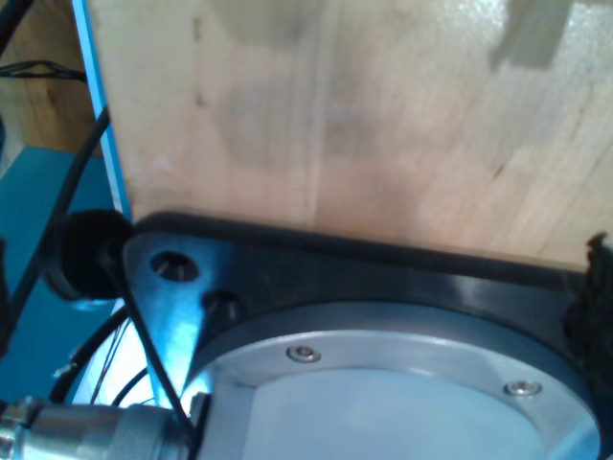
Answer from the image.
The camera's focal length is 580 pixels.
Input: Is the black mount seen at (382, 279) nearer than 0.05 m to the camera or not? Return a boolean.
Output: False
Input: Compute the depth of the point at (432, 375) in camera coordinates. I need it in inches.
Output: 5.5 in.
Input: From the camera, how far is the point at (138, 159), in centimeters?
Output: 11.8 cm.
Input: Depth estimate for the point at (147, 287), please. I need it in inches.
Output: 5.5 in.
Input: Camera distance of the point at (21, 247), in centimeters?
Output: 111.2 cm.
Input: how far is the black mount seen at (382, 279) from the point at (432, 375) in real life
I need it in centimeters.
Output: 3.0 cm.
